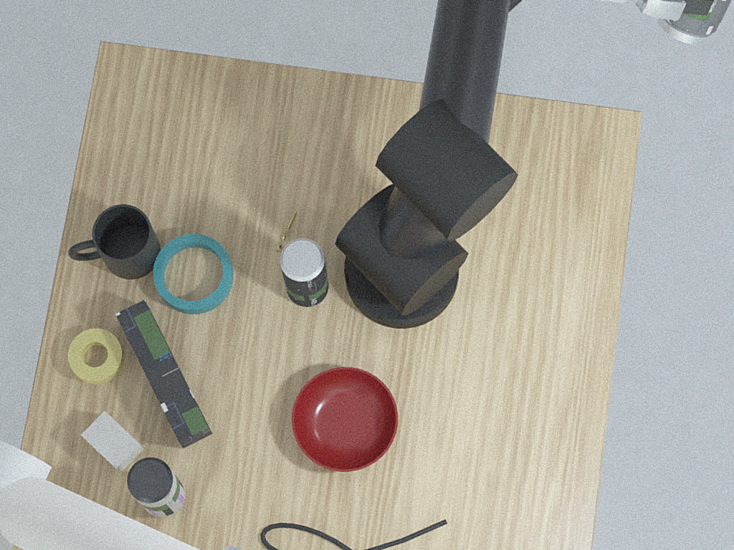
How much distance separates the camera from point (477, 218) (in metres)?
2.089

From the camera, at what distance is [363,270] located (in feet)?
7.221

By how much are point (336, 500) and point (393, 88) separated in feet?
1.760

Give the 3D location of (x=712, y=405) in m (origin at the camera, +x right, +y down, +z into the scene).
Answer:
(0.602, 0.228, 3.238)

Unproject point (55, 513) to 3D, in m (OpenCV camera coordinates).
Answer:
(-0.317, 0.243, 1.895)

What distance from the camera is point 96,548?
187.1 centimetres

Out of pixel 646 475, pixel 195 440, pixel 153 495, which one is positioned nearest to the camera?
pixel 153 495

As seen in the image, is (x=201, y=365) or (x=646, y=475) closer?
(x=201, y=365)

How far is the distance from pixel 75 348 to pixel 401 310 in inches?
16.35

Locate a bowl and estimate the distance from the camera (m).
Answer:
[345,419], 2.276 m

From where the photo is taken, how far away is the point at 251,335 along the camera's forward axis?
2310mm

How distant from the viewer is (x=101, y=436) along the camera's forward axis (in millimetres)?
2245

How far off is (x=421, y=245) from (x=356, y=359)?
229mm

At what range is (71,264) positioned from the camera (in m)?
2.338

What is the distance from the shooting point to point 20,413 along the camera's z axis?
3257 millimetres

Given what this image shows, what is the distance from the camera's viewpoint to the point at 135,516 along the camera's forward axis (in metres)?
2.254

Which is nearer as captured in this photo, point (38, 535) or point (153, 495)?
point (38, 535)

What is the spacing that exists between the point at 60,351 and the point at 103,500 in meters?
0.196
